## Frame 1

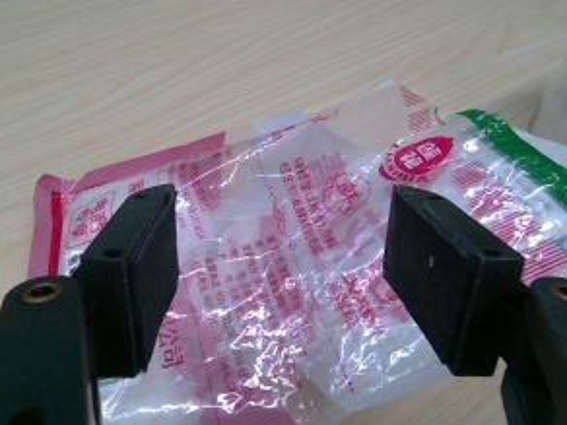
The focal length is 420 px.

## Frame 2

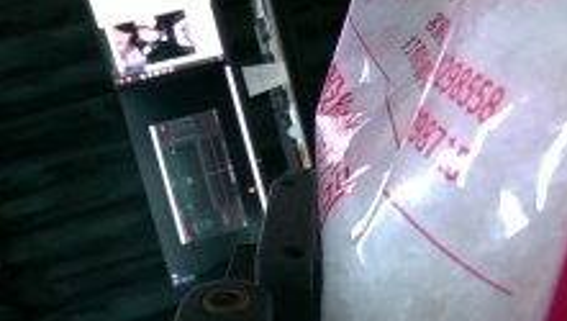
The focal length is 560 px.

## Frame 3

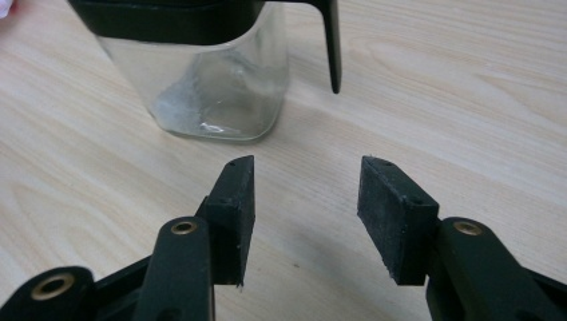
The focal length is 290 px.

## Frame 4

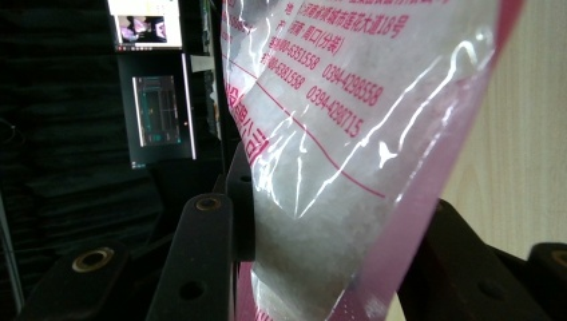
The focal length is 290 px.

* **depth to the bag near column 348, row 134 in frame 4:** 65 millimeters.
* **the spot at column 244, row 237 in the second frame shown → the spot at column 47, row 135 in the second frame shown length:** 963 millimeters.
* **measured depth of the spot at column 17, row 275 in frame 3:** 136 millimeters.
